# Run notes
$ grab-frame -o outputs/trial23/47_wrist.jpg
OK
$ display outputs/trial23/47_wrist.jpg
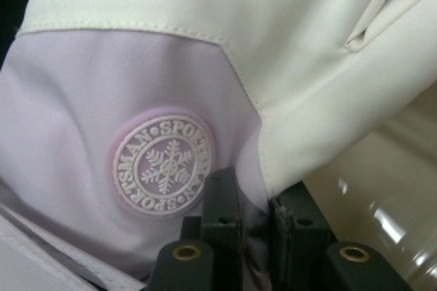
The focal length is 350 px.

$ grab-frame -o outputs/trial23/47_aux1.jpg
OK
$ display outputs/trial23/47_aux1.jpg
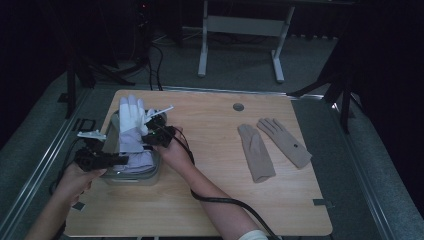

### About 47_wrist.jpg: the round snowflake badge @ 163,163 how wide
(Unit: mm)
23 millimetres

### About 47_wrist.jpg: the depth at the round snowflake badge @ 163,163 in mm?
87 millimetres

